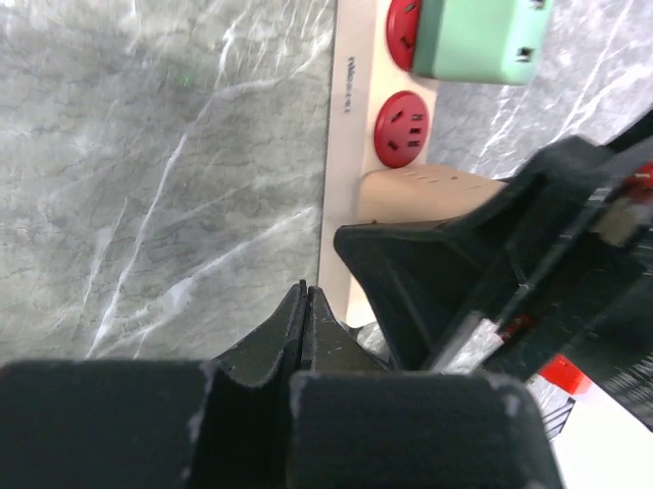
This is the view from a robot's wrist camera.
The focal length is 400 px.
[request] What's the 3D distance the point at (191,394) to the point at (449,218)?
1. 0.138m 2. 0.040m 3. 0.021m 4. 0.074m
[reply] 1.
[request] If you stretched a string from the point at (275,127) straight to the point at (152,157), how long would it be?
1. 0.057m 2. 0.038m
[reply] 1.
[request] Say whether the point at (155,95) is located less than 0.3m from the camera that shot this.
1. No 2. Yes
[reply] 2.
